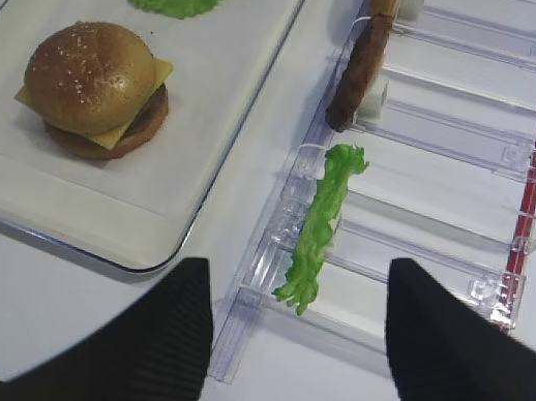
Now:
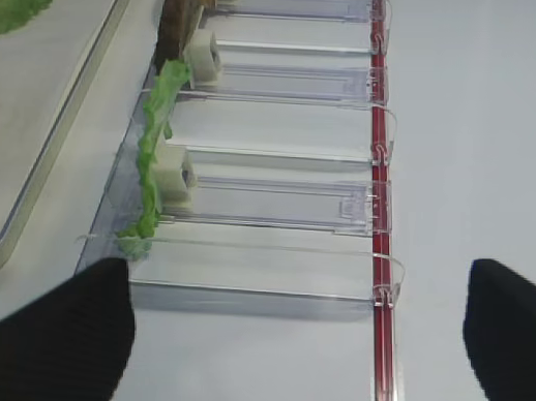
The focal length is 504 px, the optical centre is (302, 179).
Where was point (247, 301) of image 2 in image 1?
[367, 357]
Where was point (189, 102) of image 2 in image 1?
[348, 134]
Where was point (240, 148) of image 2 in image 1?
[387, 197]
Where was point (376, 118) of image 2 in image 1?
[528, 196]
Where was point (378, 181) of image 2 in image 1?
[512, 272]
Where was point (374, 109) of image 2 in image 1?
[528, 184]
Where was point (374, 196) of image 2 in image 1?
[504, 287]
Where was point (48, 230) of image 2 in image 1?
[213, 240]
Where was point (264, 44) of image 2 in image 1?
[432, 80]
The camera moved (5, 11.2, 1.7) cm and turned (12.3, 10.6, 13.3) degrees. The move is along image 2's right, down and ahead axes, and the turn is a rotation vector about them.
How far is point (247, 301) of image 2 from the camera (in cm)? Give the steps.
In image 1: (367, 357)
Lens distortion: small
With the camera's turn undone = (367, 357) rotated by (-12.3, -10.6, -13.3) degrees = (332, 475)
Parallax in y = 475 - 301 = 174 px
Pixels from centre = 475 - 179 = 296 px
Depth = (focal length × move down - pixels from centre × move ahead) / parallax = (504 × 11.2 - 296 × 1.7) / 174 = (5644.8 - 503.2) / 174 = 5141.6 / 174 = 29.5 cm
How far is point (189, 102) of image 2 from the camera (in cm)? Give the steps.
In image 1: (348, 134)
Lens distortion: small
With the camera's turn undone = (348, 134) rotated by (-12.3, -10.6, -13.3) degrees = (256, 243)
Parallax in y = 243 - 102 = 141 px
Pixels from centre = 243 - 179 = 64 px
Depth = (focal length × move down - pixels from centre × move ahead) / parallax = (504 × 11.2 - 64 × 1.7) / 141 = (5644.8 - 108.8) / 141 = 5536 / 141 = 39.3 cm
